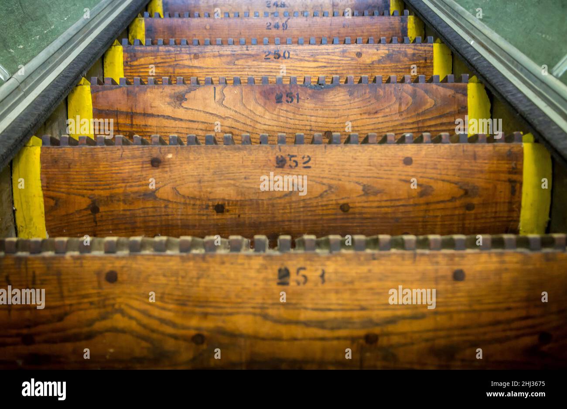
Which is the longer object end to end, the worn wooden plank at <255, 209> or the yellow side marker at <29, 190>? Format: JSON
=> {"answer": "worn wooden plank"}
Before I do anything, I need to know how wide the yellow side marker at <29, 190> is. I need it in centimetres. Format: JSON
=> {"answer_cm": 5.8}
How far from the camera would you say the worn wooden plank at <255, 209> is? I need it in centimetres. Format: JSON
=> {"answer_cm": 103.6}
